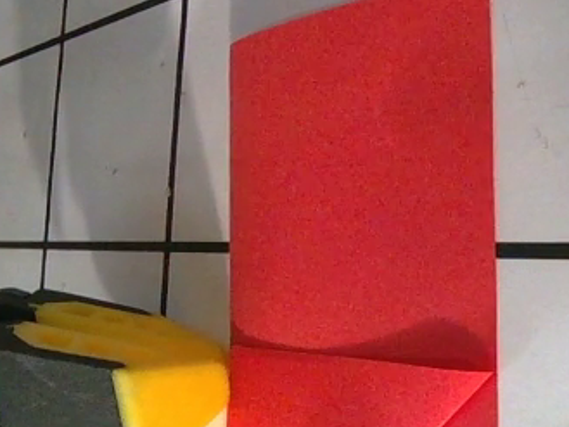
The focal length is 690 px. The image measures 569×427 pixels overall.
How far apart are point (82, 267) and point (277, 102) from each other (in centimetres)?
13.3

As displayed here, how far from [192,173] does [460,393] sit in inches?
5.26

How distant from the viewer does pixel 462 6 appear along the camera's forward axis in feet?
0.583

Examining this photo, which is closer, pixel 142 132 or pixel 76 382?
pixel 76 382

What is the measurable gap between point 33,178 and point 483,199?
25.3cm

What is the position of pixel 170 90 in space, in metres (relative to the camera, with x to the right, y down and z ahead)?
(-0.044, -0.047, 0.273)

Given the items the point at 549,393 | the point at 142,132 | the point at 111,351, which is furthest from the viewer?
the point at 142,132

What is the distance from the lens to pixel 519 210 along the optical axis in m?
0.160

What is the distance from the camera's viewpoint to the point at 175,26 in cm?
27.6

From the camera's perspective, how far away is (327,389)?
197 millimetres

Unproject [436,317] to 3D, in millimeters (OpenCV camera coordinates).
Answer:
(39, 27, 173)

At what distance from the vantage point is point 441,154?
0.583ft

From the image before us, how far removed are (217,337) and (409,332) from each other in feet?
0.266

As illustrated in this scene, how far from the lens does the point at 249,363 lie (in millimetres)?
222

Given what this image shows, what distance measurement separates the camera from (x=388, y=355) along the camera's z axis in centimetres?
18.3

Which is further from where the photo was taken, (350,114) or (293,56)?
(293,56)

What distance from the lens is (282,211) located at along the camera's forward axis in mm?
219

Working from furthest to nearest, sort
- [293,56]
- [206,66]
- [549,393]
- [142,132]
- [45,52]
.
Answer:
1. [45,52]
2. [142,132]
3. [206,66]
4. [293,56]
5. [549,393]

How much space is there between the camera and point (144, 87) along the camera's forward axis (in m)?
0.287

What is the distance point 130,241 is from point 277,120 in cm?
9.2

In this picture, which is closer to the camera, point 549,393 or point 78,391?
point 549,393

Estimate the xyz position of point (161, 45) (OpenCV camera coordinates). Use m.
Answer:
(-0.048, -0.067, 0.281)

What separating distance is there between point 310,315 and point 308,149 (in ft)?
0.168
